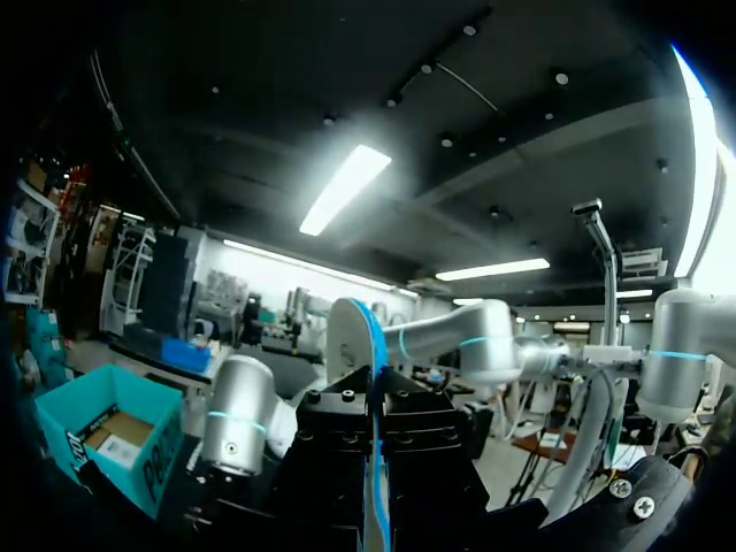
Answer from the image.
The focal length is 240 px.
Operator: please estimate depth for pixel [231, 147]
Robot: Depth: 2197 millimetres.
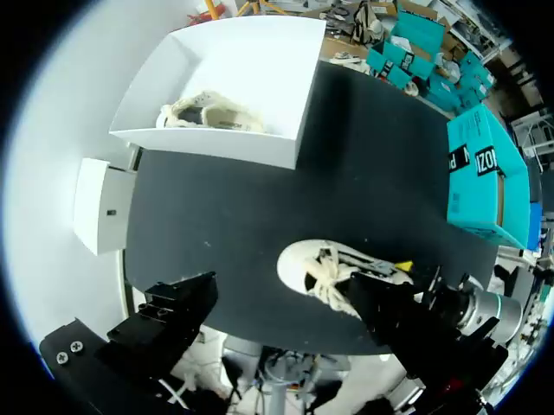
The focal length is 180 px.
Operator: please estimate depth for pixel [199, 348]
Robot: Depth: 1101 millimetres.
